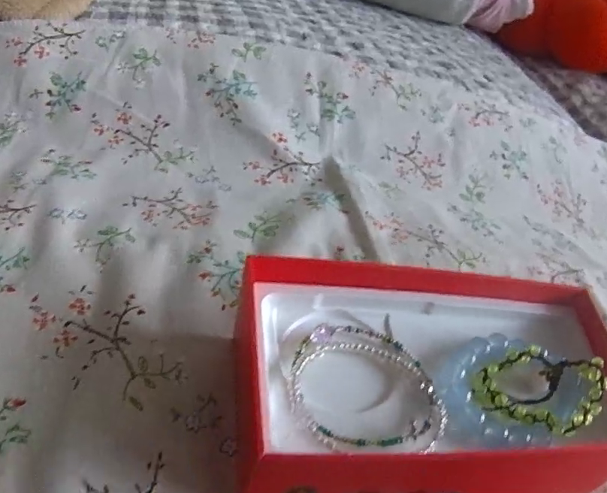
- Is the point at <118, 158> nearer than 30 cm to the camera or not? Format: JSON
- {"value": false}
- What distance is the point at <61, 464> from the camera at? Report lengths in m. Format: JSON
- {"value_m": 0.190}
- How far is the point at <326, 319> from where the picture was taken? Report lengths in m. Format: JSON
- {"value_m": 0.239}
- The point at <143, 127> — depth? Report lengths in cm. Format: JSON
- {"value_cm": 40.4}
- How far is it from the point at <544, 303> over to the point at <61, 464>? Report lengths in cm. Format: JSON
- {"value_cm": 24.0}
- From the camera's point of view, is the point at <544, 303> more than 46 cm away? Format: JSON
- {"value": false}
